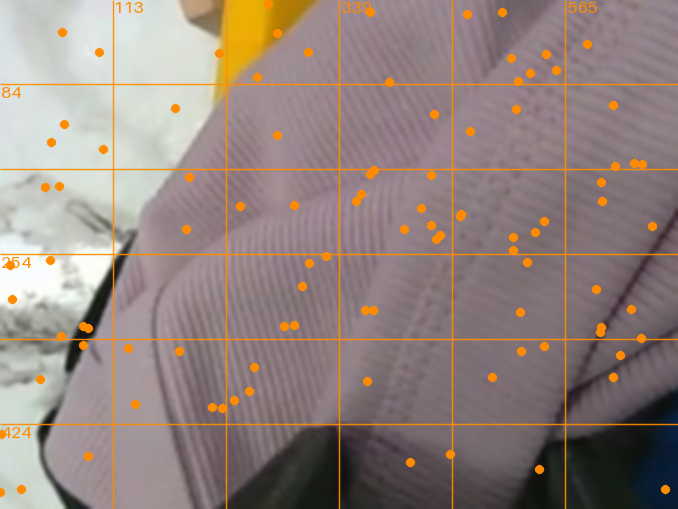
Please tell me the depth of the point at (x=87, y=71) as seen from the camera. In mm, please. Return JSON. {"answer_mm": 312}
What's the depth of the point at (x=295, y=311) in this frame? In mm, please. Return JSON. {"answer_mm": 153}
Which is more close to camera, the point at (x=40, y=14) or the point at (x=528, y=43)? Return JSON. {"answer": "point at (x=528, y=43)"}
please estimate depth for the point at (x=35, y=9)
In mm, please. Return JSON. {"answer_mm": 318}
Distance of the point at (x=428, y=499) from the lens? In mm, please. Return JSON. {"answer_mm": 134}
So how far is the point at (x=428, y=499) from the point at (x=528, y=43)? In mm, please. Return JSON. {"answer_mm": 60}
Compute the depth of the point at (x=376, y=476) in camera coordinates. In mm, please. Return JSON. {"answer_mm": 137}
